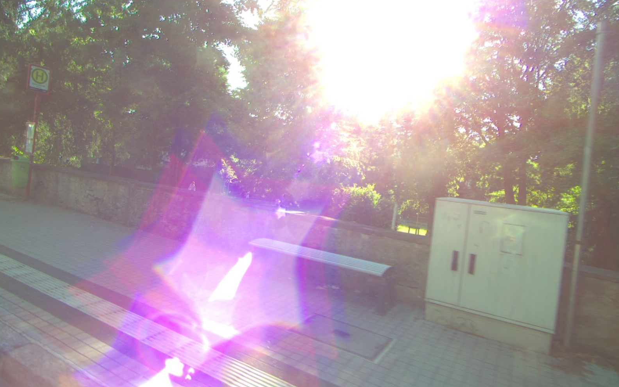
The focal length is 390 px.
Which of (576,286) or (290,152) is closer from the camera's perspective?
(576,286)

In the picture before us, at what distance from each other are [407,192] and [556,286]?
12.8 feet

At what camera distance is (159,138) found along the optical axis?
10.7 meters

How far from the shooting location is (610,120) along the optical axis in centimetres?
707

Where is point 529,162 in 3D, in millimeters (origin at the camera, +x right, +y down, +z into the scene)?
(4150, -565, 7590)

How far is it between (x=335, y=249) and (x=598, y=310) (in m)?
2.75

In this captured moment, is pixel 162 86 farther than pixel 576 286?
Yes

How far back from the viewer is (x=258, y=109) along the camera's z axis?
1783 cm

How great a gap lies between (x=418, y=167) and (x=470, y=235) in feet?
12.9

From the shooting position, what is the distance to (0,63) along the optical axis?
12069mm

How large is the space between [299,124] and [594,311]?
1728 centimetres

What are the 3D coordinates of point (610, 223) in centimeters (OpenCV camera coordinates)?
(1278, 124, 1726)

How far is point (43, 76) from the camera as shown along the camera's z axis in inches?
345

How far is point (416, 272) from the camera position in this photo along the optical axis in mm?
4613

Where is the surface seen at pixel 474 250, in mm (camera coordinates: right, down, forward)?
(1650, 548, 3992)

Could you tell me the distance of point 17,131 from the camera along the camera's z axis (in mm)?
11476

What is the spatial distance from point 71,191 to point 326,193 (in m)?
5.90

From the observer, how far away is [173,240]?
6526 mm

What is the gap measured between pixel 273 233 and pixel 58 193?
5.93m

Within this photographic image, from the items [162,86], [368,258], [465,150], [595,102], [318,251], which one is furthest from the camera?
[465,150]

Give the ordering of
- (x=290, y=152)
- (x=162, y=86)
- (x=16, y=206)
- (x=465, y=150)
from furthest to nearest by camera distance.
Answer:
(x=465, y=150) → (x=290, y=152) → (x=162, y=86) → (x=16, y=206)

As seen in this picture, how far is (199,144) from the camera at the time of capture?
10.8m

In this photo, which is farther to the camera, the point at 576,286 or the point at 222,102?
the point at 222,102
